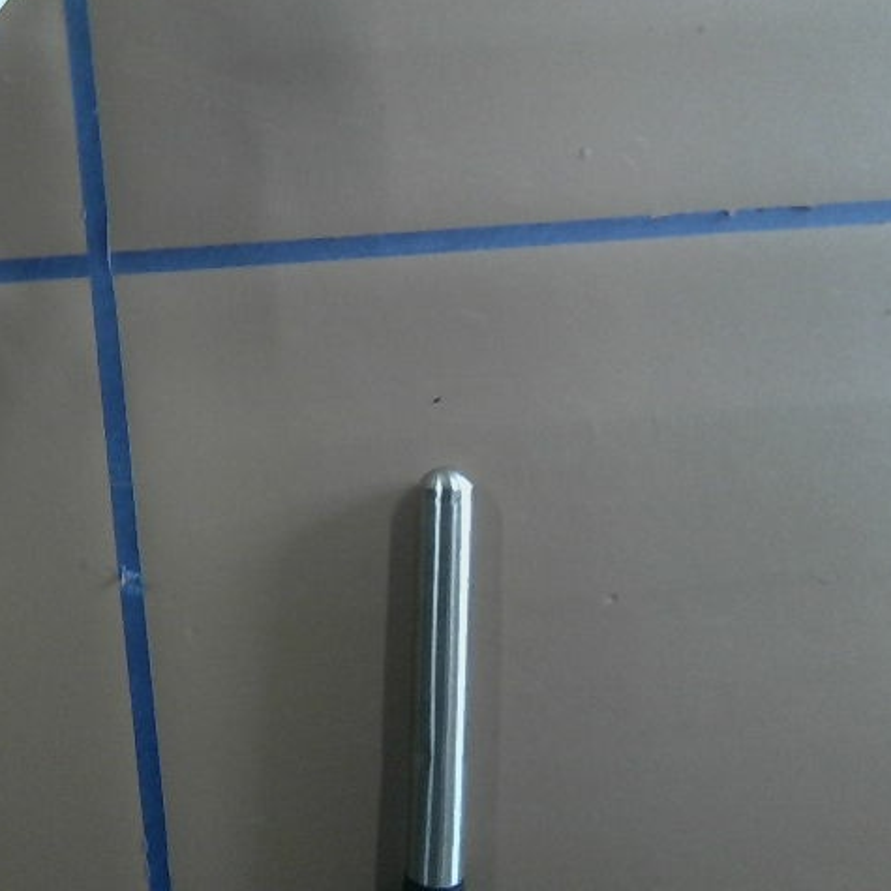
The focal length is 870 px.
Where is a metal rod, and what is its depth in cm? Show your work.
Position in the image: (439, 717)
Edge pixels: (417, 678), (467, 680)
Size in pixels = √((467 - 417)² + (680 - 678)²) = 50 px
True size ≈ 2.2 cm
Depth = focal length × true size / size in pixels = 870 × 2.2 / 50 = 38.3 cm
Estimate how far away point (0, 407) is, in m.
0.363
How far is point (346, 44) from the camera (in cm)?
36.0
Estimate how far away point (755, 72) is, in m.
0.367
